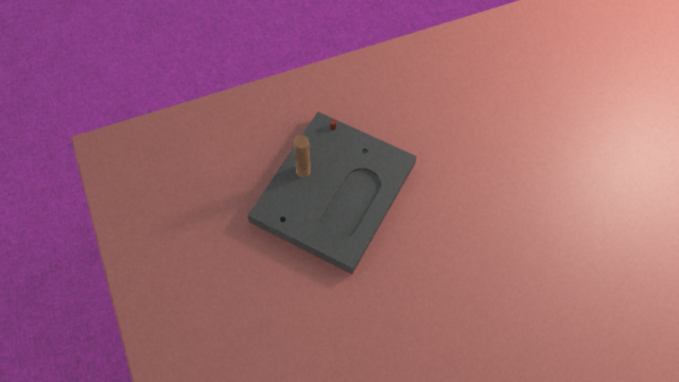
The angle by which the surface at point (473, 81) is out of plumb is 90°.
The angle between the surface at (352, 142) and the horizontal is 0°.
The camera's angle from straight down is 29°.
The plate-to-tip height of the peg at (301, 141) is 6 centimeters.
